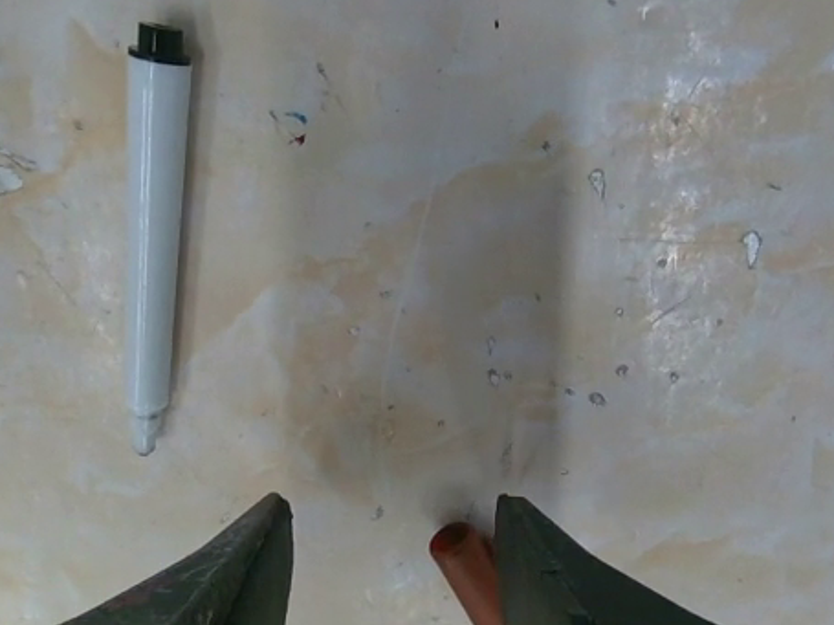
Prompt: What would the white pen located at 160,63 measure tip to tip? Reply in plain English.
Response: Based on the photo, the length of the white pen located at 160,63 is estimated at 8.3 centimetres.

